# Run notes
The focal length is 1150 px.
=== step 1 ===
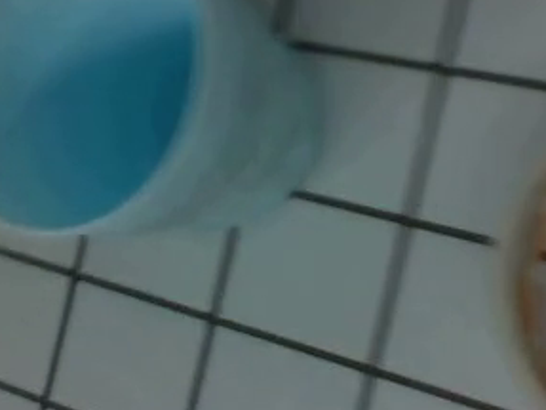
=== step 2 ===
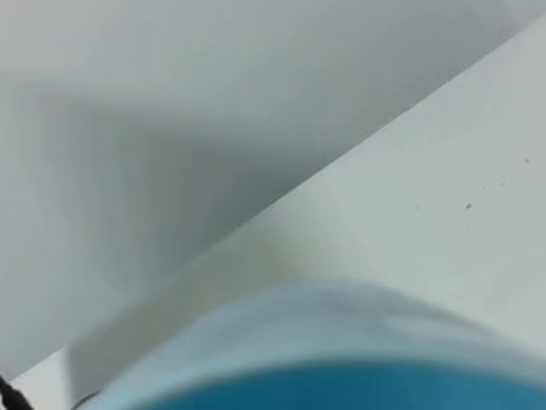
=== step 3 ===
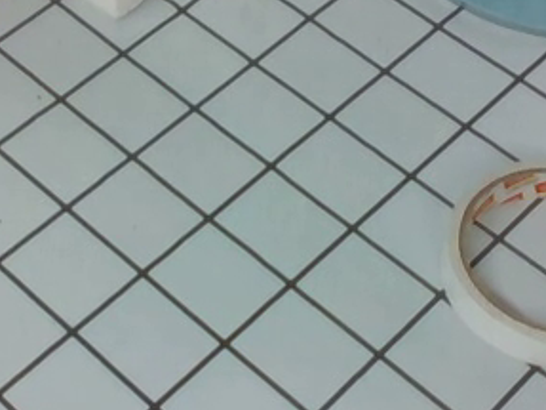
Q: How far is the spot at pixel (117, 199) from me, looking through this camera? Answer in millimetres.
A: 509
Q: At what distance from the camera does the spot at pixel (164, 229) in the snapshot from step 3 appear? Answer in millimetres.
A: 501
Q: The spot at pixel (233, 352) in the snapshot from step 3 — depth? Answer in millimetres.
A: 468
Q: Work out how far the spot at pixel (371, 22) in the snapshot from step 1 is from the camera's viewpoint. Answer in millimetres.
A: 328
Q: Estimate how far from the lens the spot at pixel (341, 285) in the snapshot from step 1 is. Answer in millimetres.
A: 319
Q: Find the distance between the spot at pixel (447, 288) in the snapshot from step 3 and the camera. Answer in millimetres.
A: 487
